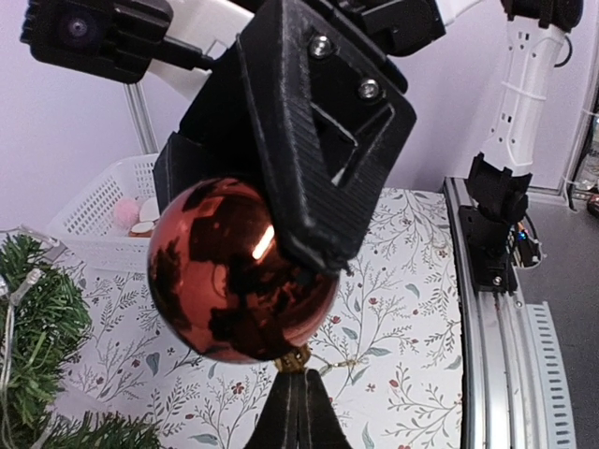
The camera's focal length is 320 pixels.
Q: please estimate depth for point (x=60, y=56)
A: Around 8.3 cm
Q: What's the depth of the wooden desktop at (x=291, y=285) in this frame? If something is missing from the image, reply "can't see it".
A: can't see it
Q: So how far away from us is the metal rail at (x=496, y=327) in this picture? If something is missing from the image, reply "can't see it".
A: Around 33.1 cm
Q: I want to know how far point (x=325, y=198) is from point (x=417, y=21).
A: Around 17.3 cm
